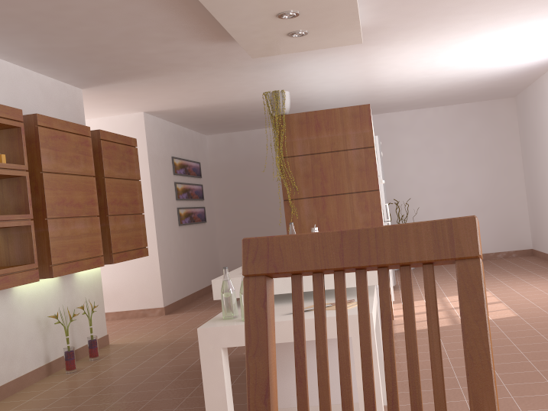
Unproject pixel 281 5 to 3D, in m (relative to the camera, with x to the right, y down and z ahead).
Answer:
(0.05, -1.23, 4.16)

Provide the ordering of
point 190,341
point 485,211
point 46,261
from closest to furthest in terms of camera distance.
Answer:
point 46,261, point 190,341, point 485,211

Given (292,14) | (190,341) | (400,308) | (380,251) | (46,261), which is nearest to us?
(380,251)

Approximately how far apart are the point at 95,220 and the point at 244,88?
2.54 meters

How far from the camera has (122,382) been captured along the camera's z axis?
4.93 metres

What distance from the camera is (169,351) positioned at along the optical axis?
5941 mm

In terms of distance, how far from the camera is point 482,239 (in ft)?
34.8

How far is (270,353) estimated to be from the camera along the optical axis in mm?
948

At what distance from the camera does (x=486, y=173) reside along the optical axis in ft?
34.7

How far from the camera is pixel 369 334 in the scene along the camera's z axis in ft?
3.00

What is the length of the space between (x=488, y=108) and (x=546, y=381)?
754 cm

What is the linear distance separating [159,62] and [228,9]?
1888mm

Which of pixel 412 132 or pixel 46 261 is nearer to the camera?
pixel 46 261

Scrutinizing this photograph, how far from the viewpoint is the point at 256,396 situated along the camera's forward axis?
94 cm

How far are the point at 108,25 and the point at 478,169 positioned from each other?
24.2 ft

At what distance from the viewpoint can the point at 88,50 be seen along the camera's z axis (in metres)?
5.28

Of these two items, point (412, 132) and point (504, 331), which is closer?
point (504, 331)

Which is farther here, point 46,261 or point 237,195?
point 237,195

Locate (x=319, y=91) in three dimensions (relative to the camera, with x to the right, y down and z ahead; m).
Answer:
(0.55, -1.38, 8.15)

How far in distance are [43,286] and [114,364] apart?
0.85 m

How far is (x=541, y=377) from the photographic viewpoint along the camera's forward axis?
3816 millimetres

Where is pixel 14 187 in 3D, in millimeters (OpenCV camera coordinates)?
(-1790, -125, 4755)

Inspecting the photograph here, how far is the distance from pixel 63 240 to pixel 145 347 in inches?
60.2
